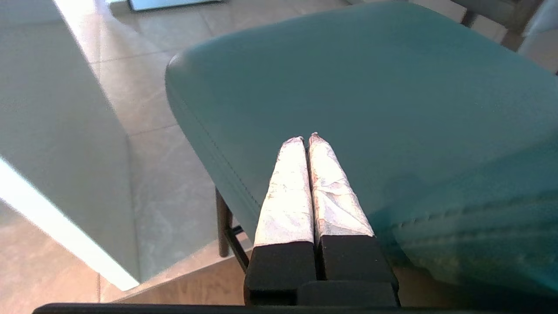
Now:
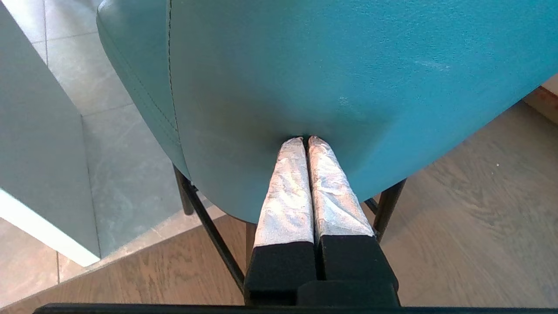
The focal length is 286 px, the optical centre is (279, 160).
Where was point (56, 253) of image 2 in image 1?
[98, 274]
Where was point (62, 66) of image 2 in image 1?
[112, 86]
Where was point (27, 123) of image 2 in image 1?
[86, 147]
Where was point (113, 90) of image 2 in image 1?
[157, 112]
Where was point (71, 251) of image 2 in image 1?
[112, 273]
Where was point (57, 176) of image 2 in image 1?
[107, 199]
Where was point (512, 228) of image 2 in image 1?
out of view
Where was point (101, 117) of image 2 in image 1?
[145, 138]
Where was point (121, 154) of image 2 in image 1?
[163, 176]
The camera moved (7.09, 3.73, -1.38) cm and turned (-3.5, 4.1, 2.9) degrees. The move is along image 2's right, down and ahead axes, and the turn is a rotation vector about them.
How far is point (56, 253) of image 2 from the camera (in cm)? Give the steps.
Same point in image 1: (98, 274)
Lens distortion: small
Without the rotation = (98, 274) rotated by (3.5, -4.1, -2.9) degrees = (79, 269)
Disparity in x = 79 − 56 = 23 px
Pixels from centre = 79 − 279 = -200 px
Depth = (focal length × move right − pixels from centre × move ahead) / disparity = (286 × 7.09 − (-200) × (-1.38)) / 23 = (2027.74 − 276) / 23 = 1751.74 / 23 = 76.2 cm
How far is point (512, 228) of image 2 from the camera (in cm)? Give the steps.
Same point in image 1: out of view, so can't triangulate
Estimated depth ≈ 88.3 cm
